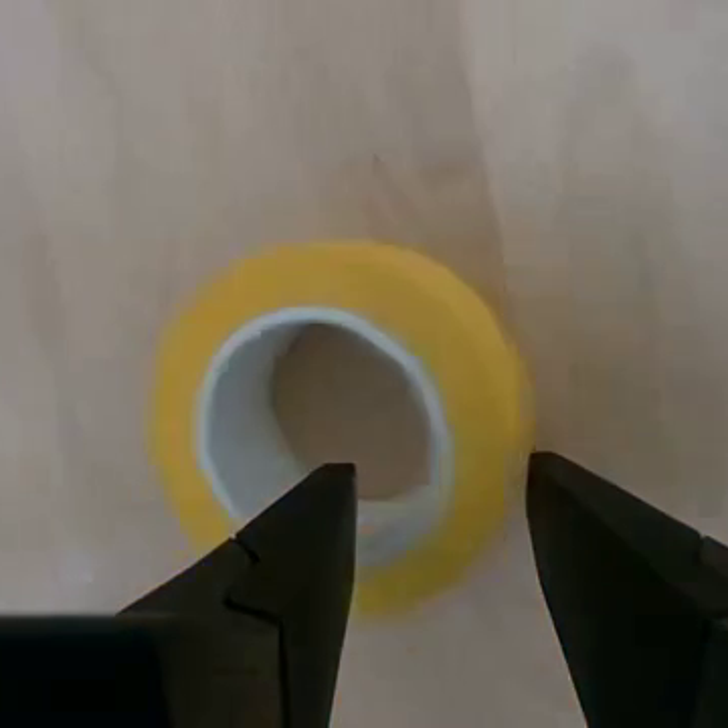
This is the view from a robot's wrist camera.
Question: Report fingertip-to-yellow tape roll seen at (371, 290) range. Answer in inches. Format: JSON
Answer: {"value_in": 1.3}

